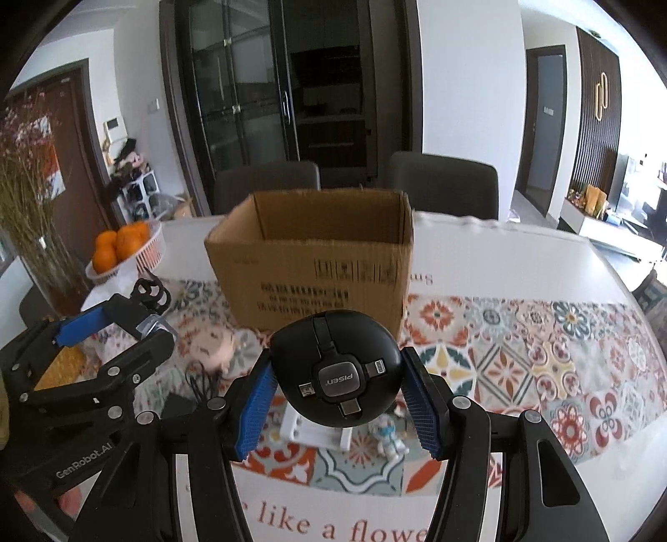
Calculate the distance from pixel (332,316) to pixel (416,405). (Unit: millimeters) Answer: 49
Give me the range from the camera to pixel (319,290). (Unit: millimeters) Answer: 276
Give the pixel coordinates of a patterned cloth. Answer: (521,355)
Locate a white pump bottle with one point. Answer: no white pump bottle visible
